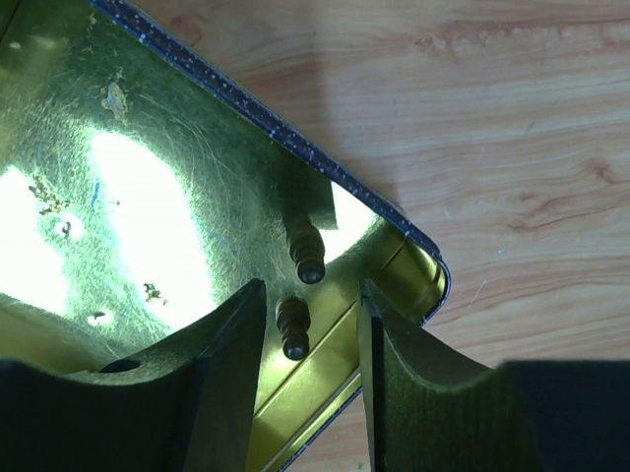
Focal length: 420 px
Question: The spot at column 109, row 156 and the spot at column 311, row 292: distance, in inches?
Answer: 4.0 inches

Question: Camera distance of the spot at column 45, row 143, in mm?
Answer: 162 millimetres

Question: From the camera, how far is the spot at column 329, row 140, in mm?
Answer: 174 millimetres

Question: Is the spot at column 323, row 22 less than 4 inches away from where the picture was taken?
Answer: No

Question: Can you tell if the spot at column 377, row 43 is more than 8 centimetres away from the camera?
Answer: Yes

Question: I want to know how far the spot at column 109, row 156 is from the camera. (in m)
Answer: 0.166 metres

